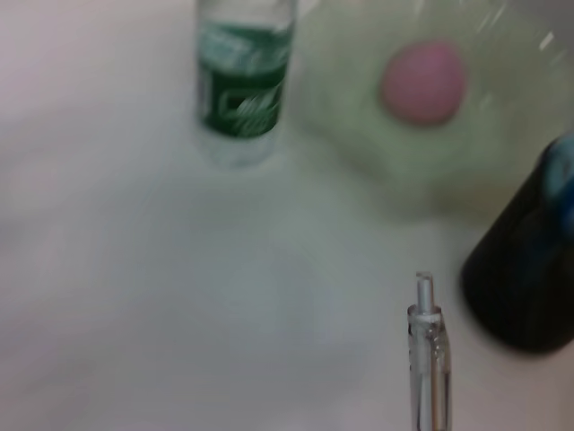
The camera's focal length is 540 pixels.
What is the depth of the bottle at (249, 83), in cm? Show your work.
Actual size: about 5.3 cm
Opposite edges: (198, 83), (283, 83)
Apparent size = 283 - 198 = 85 px
Distance from the camera = focal length * actual size / apparent size = 540 * 5.3 / 85 = 33.7 cm
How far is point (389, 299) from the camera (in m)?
0.347
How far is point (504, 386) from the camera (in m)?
0.324
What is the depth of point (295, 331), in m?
0.323
